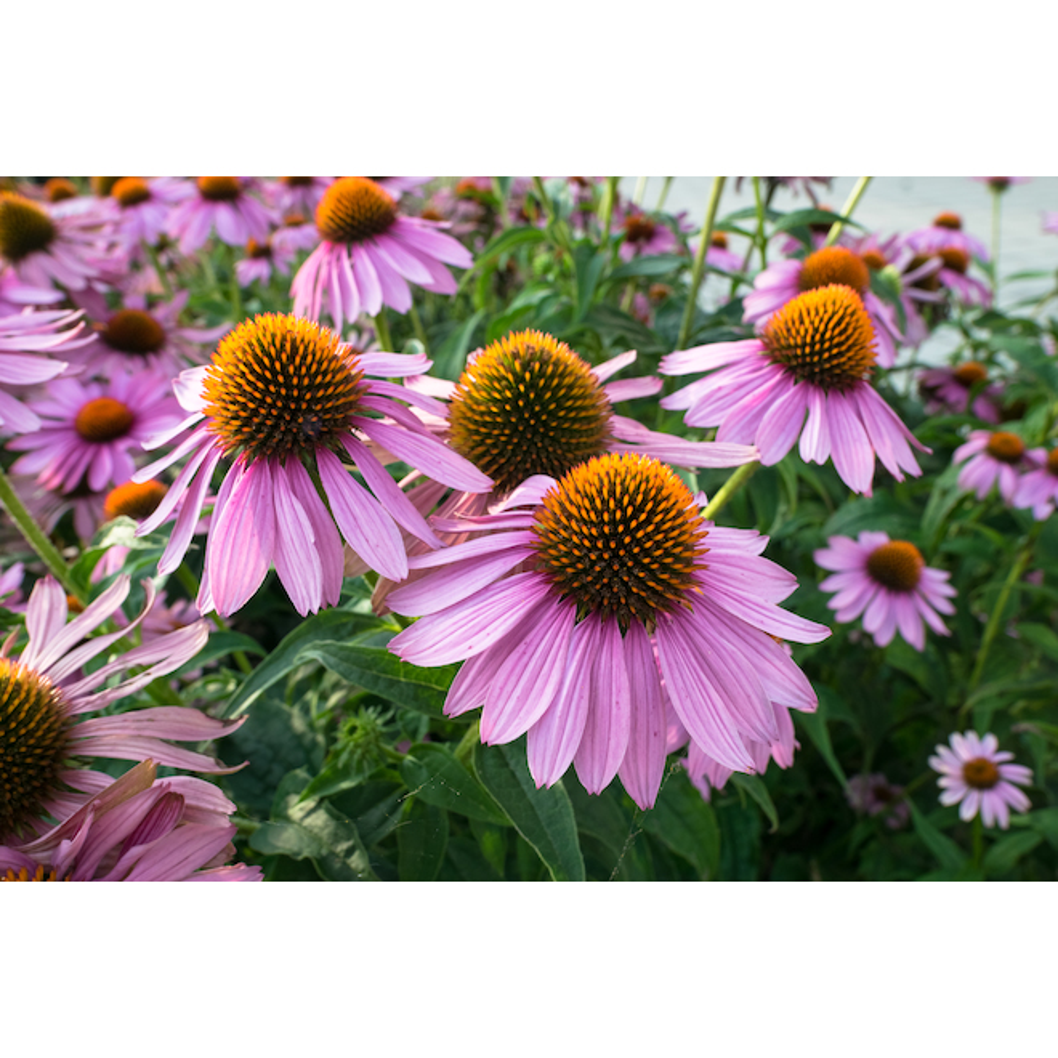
Can the hand, opened 0.6 inches, get around the flower center disc located at (x=621, y=539)? True or false?
false
Can I get the width of the bright pink flower located at (x=608, y=627) in inches?
3.3 inches
Estimate how far from the lens the green stem located at (x=699, y=260) is. Use inches.
17.0 inches
